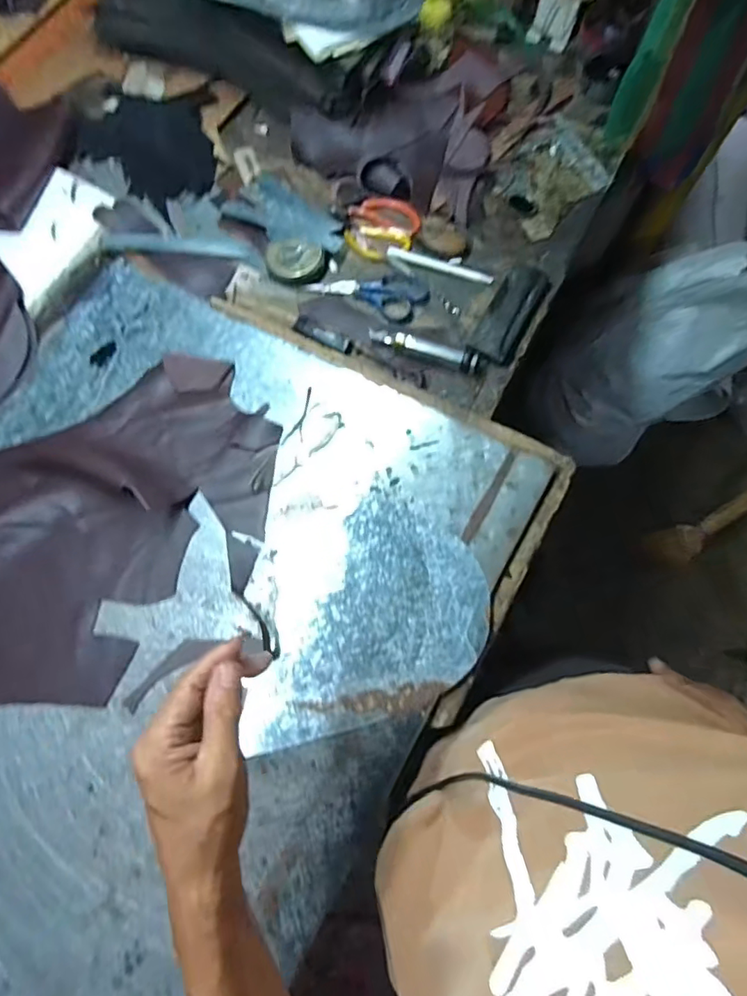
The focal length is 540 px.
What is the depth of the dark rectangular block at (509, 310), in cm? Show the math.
Edge pixels: (534, 268), (485, 360)
Actual size across the view: about 13.4 cm
Size in the image = sqrt((534 - 485)^2 + (360 - 268)^2) = 104 px
Depth = focal length * actual size / size in the image = 540 * 13.4 / 104 = 69.6 cm
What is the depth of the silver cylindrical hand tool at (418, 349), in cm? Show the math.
Edge pixels: (368, 334), (481, 367)
Actual size across the view: about 14.6 cm
Size in the image = sqrt((481 - 368)^2 + (367 - 334)^2) = 118 px
Depth = focal length * actual size / size in the image = 540 * 14.6 / 118 = 66.8 cm
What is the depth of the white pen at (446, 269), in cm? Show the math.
Edge pixels: (386, 251), (494, 280)
Actual size across the view: about 14.9 cm
Size in the image = sqrt((494 - 386)^2 + (280 - 251)^2) = 112 px
Depth = focal length * actual size / size in the image = 540 * 14.9 / 112 = 71.8 cm
